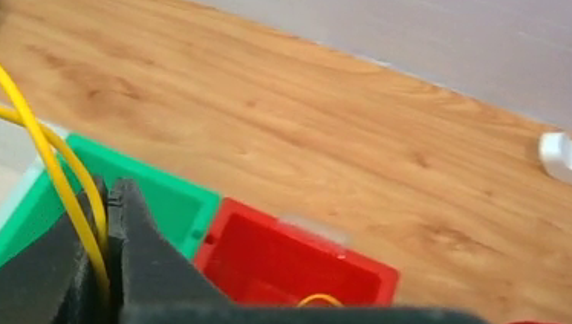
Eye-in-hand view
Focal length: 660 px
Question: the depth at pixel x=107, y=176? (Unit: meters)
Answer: ~0.458 m

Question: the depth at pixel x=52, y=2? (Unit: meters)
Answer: ~0.633 m

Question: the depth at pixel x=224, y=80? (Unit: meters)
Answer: ~0.607 m

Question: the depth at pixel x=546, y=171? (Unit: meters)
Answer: ~0.598 m

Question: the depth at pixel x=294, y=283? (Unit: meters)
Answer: ~0.477 m

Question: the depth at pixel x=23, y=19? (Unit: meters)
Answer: ~0.615 m

